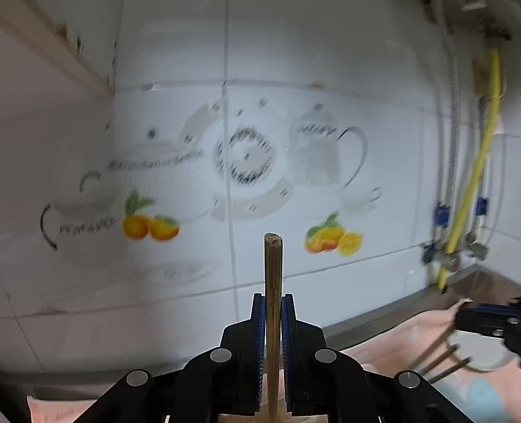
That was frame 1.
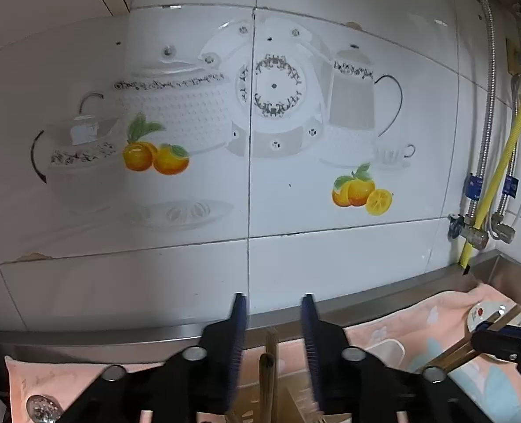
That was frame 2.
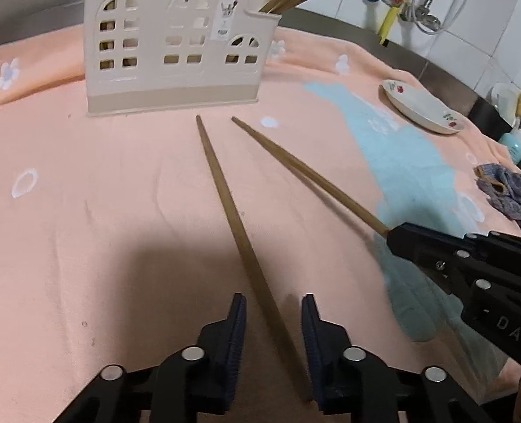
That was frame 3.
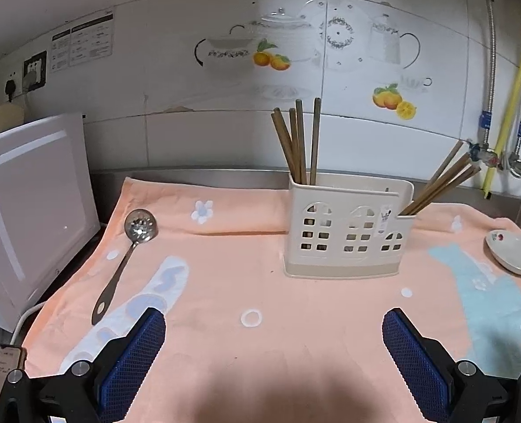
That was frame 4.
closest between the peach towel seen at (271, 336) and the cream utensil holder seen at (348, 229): peach towel
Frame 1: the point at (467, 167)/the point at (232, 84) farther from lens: point at (467, 167)
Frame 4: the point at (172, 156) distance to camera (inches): 19.7
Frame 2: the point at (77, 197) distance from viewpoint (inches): 9.0
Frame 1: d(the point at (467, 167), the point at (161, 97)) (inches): 22.7
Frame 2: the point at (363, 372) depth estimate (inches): 2.7
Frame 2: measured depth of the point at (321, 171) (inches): 11.6
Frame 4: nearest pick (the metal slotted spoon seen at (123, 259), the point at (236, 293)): point at (236, 293)
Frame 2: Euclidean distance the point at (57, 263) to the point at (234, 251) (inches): 8.3
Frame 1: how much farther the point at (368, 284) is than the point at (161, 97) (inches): 6.3
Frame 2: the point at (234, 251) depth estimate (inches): 11.7
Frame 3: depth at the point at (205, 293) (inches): 5.1
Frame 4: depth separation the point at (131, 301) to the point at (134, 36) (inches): 2.8
